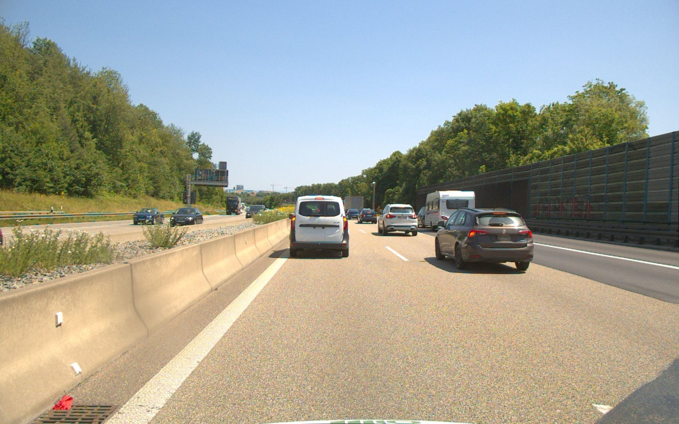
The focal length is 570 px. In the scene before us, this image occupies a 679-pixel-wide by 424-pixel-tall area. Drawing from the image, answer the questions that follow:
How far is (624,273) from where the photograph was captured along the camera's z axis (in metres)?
13.2

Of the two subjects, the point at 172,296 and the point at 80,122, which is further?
the point at 80,122

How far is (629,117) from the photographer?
5083cm

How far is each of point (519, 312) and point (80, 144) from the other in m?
68.9

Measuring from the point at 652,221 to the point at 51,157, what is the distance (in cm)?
5589

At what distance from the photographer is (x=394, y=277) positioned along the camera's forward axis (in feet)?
39.3

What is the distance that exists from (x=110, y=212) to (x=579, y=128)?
46118 mm

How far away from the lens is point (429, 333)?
677cm

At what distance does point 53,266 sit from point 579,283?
30.6 feet

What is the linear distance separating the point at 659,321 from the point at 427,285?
4017 mm

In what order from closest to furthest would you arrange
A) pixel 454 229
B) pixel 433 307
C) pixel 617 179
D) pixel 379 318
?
pixel 379 318
pixel 433 307
pixel 454 229
pixel 617 179

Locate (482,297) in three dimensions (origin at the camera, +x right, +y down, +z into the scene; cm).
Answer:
(228, 140, 944)

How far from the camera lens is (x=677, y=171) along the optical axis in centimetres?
2558

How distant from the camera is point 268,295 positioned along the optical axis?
31.2 ft

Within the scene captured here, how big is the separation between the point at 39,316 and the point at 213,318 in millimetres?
3206

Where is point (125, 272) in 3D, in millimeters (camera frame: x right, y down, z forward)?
(-2394, 663, 6213)

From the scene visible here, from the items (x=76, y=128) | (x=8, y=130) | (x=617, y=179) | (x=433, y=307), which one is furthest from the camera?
(x=76, y=128)

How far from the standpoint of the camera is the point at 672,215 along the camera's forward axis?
1018 inches

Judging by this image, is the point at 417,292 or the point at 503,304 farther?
the point at 417,292

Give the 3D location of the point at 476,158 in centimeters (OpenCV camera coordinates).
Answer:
(1574, -569, 6813)

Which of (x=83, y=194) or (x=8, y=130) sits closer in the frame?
(x=8, y=130)

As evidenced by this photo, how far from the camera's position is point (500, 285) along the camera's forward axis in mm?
10950

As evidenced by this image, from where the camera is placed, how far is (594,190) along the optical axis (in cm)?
3351
